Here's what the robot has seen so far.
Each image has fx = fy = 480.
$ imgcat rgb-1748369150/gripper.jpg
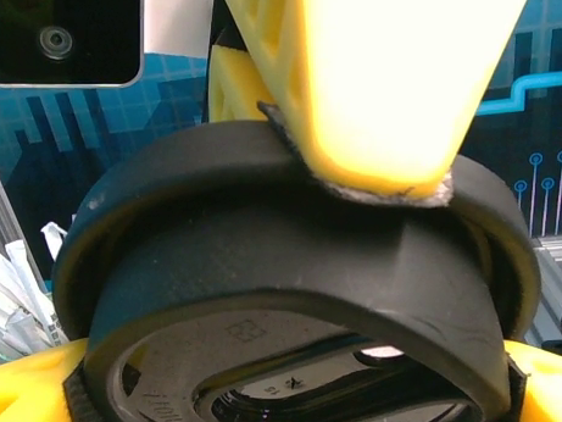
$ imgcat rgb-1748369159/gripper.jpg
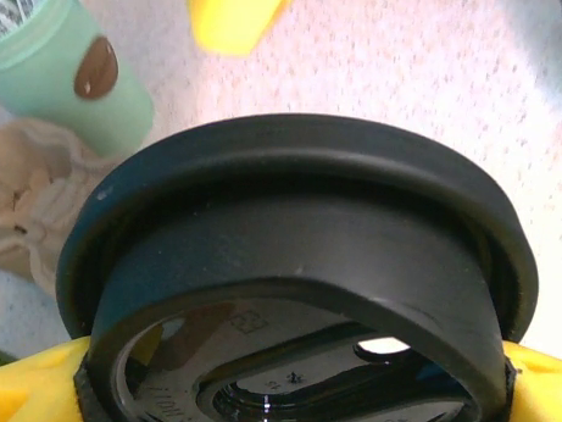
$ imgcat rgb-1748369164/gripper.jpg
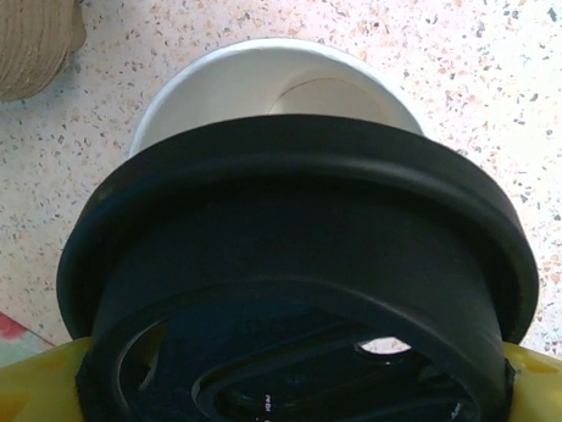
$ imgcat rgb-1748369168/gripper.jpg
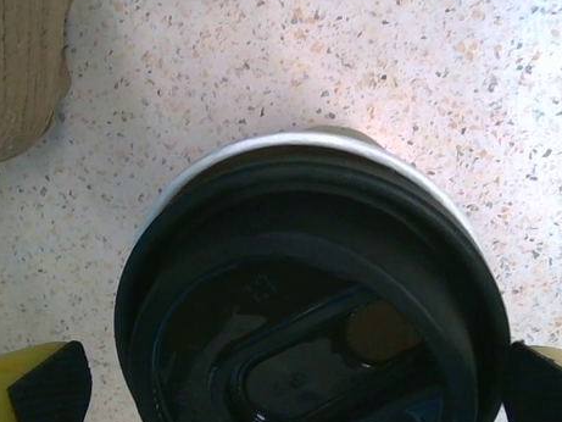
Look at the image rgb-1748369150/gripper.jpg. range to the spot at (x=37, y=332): 36.8 centimeters.
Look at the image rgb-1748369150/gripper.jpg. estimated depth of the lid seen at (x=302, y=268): 5.8 centimeters.
